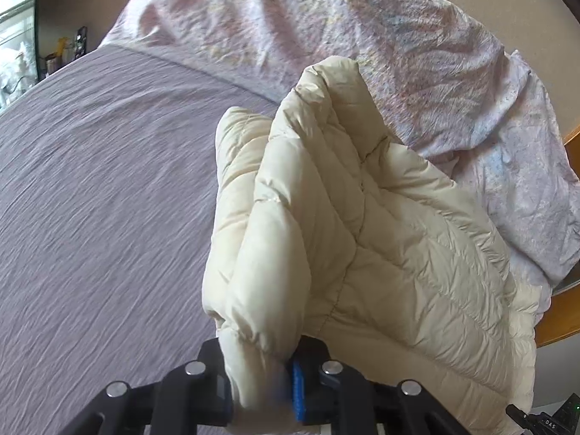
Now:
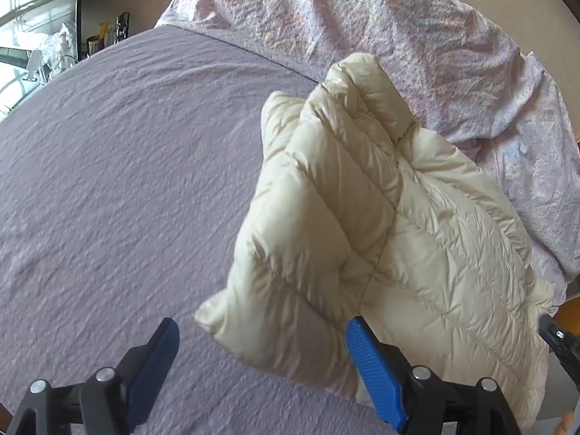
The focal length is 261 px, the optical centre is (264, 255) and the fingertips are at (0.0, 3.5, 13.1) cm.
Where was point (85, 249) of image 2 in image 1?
[14, 334]
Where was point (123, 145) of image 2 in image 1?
[40, 211]
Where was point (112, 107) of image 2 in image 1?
[33, 162]
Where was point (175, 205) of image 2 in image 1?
[90, 284]
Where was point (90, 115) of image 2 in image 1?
[13, 172]
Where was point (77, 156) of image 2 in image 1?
[0, 227]
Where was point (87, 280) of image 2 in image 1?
[21, 365]
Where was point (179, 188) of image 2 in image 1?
[94, 262]
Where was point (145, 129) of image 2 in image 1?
[63, 187]
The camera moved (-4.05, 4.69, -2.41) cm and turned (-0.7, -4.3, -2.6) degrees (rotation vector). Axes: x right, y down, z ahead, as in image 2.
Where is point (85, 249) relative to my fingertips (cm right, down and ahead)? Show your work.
In image 1: (14, 334)
Lens distortion: too large to triangulate
Depth by eye ≈ 14.1 cm
Right of the camera ≈ -11.6 cm
Down from the camera ≈ -0.4 cm
From the fingertips = (right, down, depth) - fingertips = (-11.6, -0.4, 14.1) - (0.0, 3.5, 13.1) = (-11.6, -3.9, 1.0) cm
If I closed now, would that point be between the fingertips? no
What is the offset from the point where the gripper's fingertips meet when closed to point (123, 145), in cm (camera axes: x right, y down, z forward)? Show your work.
In image 1: (40, 211)
Lens distortion: too large to triangulate
Depth by eye ≈ 17.5 cm
Right of the camera ≈ -11.4 cm
Down from the camera ≈ -8.9 cm
From the fingertips = (right, down, depth) - fingertips = (-11.4, -8.9, 17.5) - (0.0, 3.5, 13.1) = (-11.4, -12.4, 4.4) cm
If I closed now, would that point be between the fingertips? no
